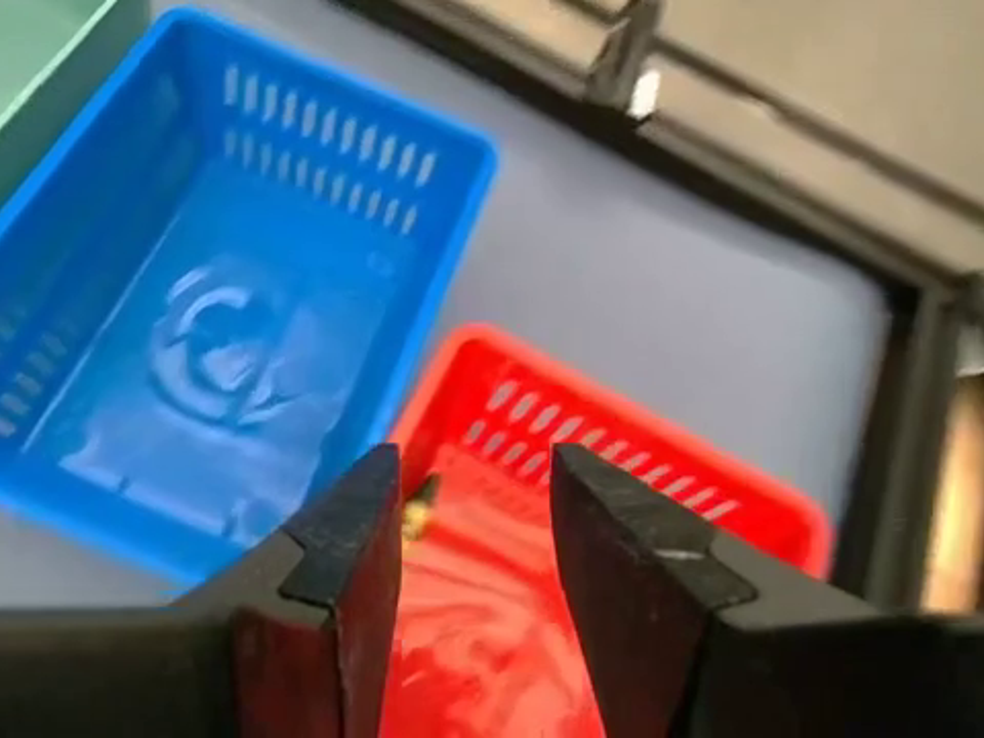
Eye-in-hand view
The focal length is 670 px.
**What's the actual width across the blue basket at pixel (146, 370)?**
approximately 0.112m

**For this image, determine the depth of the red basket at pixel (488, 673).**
approximately 0.201m

